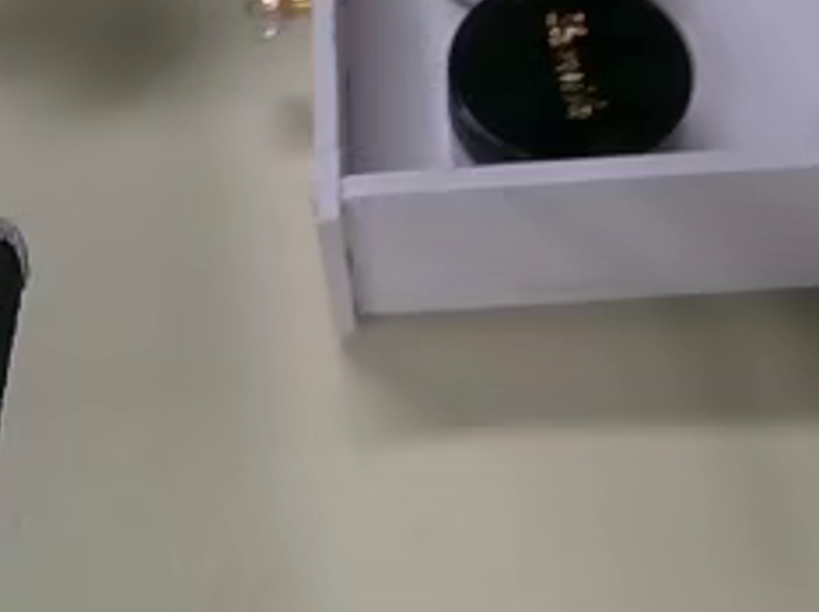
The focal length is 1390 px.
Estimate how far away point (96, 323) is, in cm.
30.8
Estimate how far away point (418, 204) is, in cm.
26.6
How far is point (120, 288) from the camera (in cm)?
31.3
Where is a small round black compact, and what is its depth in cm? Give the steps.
Pixel: (568, 68)
Opposite edges: (451, 75), (692, 61)
Apparent span = sqrt((692 - 451)**2 + (75 - 61)**2) = 241 px
True span ~ 5.1 cm
Depth = focal length * true span / apparent span = 1390 * 5.1 / 241 = 29.4 cm
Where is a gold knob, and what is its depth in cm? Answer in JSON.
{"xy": [274, 5], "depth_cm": 34.5}
